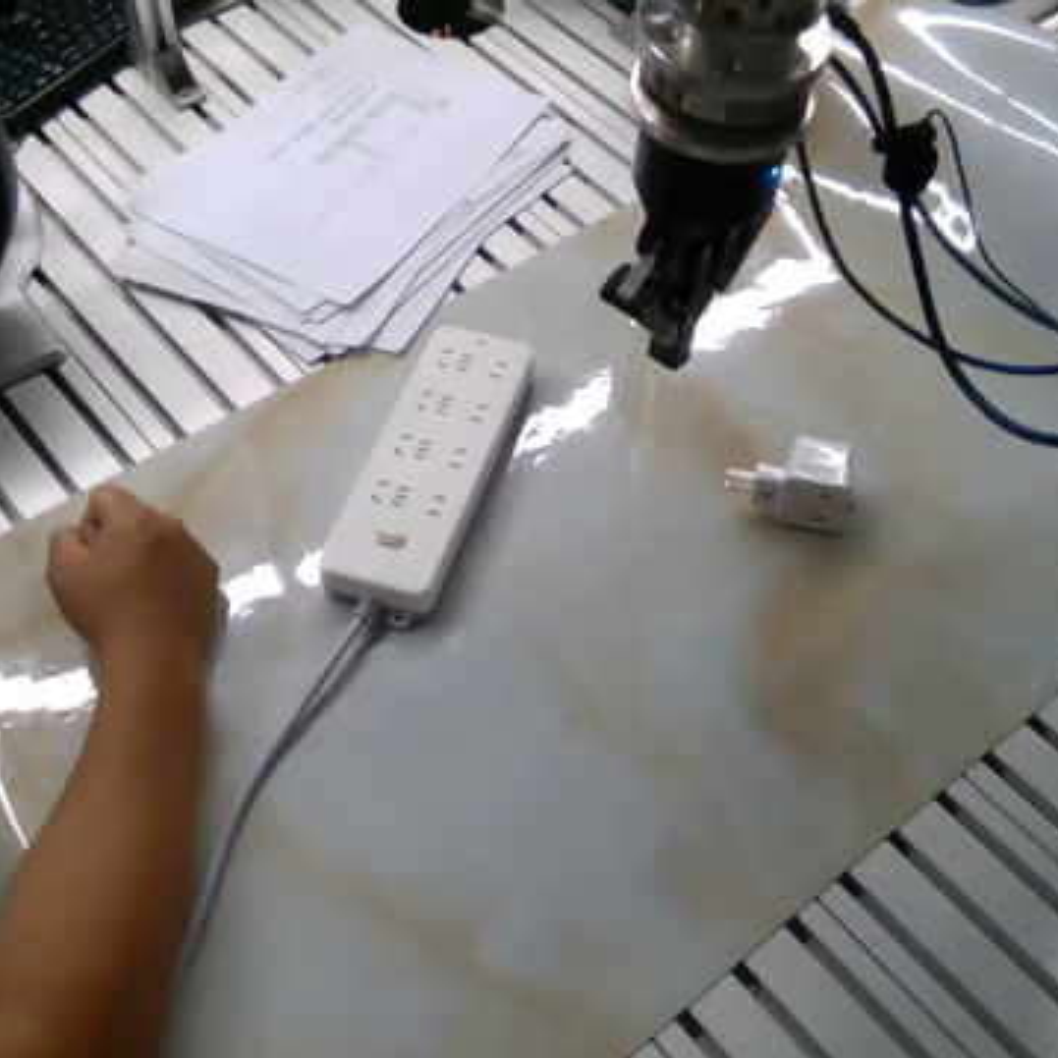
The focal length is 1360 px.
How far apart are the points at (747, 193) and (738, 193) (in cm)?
0.6
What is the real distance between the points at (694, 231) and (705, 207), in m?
0.033
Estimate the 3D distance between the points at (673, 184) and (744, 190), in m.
0.034
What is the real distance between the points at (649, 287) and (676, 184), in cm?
6.2
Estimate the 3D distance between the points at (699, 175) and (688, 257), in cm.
6.5
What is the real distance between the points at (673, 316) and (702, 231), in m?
0.060
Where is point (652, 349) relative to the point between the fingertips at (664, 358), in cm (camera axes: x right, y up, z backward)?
-0.8, 0.3, 1.5
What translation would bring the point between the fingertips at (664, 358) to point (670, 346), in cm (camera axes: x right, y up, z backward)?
0.2, 0.4, 2.1
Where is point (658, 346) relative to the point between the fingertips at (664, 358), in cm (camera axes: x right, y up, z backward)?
-0.5, 0.4, 2.3
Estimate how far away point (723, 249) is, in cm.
72.6
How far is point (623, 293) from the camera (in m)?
0.697
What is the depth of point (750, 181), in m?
0.659
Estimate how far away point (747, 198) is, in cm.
66.7
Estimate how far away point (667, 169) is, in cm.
66.0
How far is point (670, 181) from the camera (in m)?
0.663
